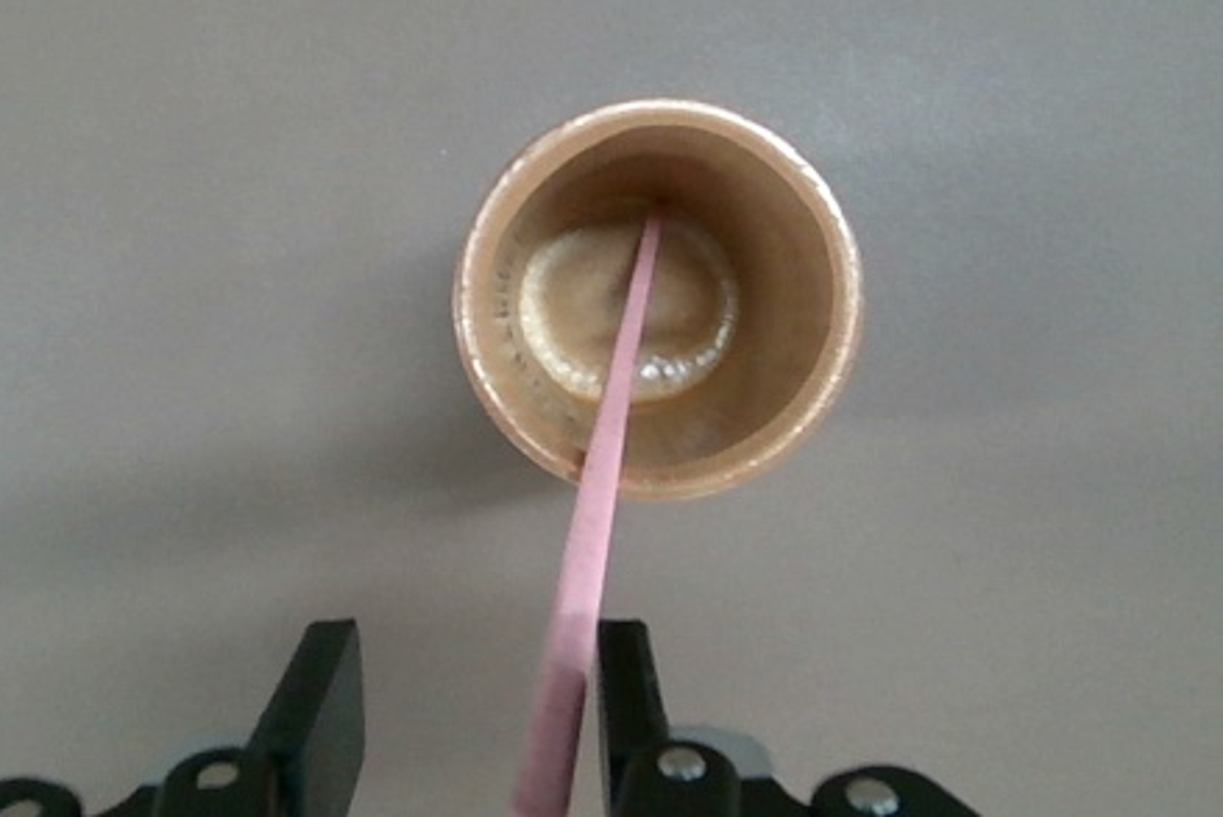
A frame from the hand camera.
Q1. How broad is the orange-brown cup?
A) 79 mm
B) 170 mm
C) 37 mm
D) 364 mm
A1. A

